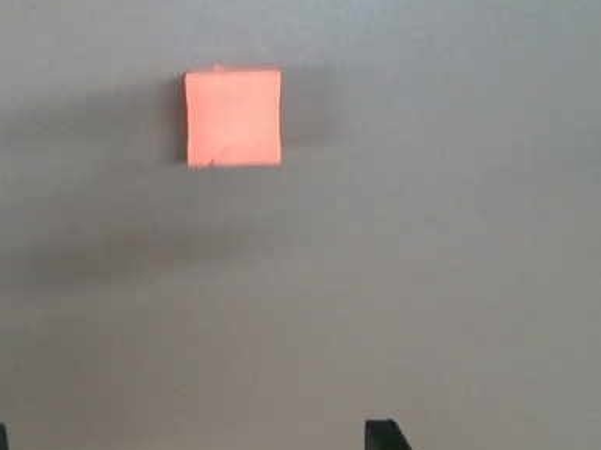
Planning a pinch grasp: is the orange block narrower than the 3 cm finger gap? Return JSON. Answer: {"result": false}
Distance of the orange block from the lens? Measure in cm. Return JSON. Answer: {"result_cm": 40.9}
